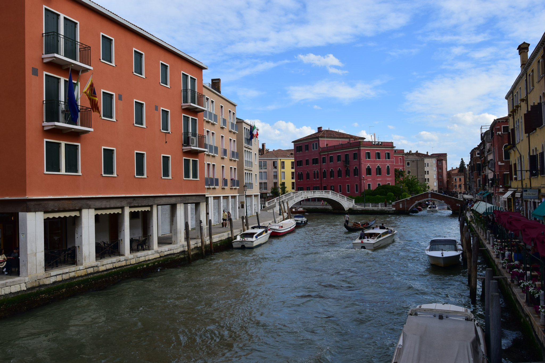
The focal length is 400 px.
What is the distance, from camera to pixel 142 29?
19.1m

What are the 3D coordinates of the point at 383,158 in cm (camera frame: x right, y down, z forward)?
(1718, -363, 6200)

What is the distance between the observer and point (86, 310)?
13.0 metres

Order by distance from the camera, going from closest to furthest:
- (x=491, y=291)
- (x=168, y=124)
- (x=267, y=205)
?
1. (x=491, y=291)
2. (x=168, y=124)
3. (x=267, y=205)

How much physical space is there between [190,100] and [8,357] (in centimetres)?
1586

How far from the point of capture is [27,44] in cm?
1330

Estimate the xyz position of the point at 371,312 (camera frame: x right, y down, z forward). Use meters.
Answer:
(3.15, 4.19, 12.77)

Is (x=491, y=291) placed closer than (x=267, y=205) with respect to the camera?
Yes

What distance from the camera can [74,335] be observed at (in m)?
11.0

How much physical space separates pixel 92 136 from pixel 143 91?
426 cm

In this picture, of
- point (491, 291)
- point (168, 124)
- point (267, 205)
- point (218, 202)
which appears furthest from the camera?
point (267, 205)

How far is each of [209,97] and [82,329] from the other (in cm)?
2410

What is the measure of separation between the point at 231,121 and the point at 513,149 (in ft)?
76.8

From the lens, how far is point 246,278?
1791 centimetres

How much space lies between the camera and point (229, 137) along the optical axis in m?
37.8

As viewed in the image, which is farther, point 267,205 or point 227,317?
point 267,205

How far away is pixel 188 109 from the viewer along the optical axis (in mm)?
22859

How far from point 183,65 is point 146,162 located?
672cm

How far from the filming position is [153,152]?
19.8 meters

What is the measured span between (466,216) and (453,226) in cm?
434

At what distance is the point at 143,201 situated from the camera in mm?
18766

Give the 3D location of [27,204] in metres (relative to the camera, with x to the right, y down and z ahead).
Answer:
(-7.98, 0.75, 13.02)

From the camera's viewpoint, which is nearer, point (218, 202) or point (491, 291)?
point (491, 291)
